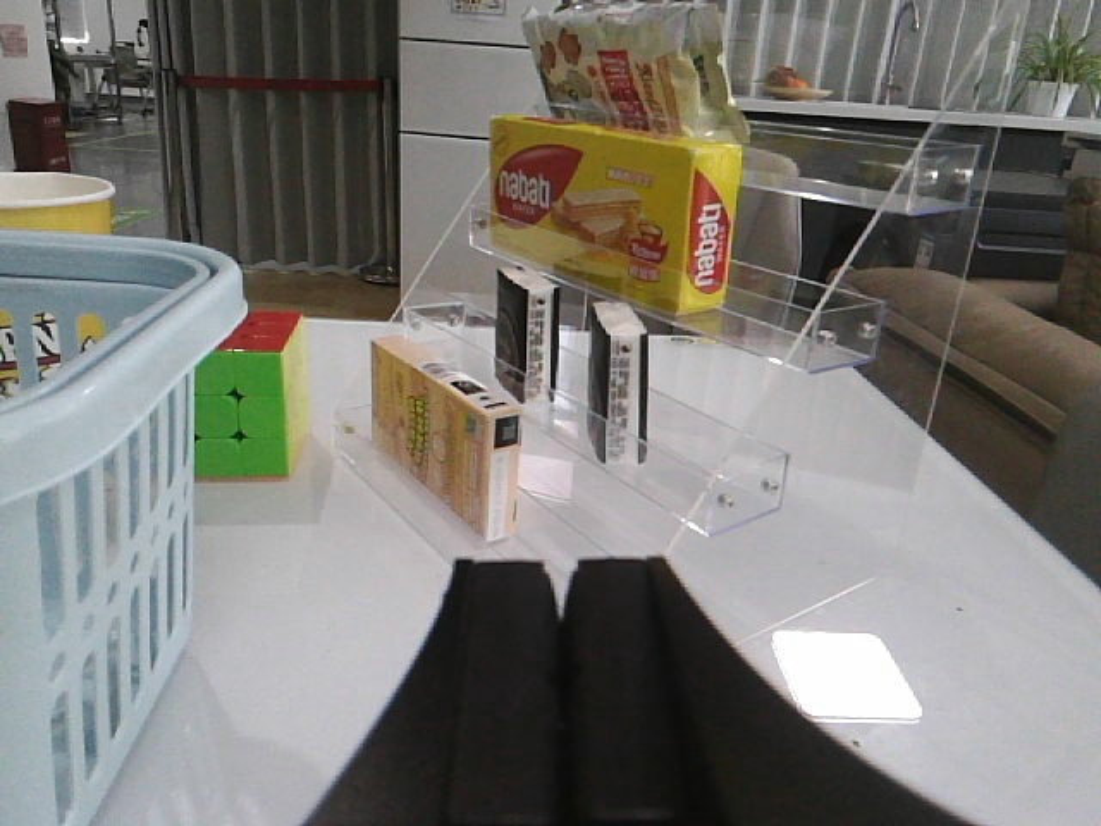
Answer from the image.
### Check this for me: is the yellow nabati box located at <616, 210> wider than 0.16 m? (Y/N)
N.

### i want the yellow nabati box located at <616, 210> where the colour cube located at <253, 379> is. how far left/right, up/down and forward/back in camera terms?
Left 0.227 m, down 0.098 m and forward 0.048 m.

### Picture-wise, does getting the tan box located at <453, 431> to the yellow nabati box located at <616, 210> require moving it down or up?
Up.

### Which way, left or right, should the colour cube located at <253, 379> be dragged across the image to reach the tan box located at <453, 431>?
Right.

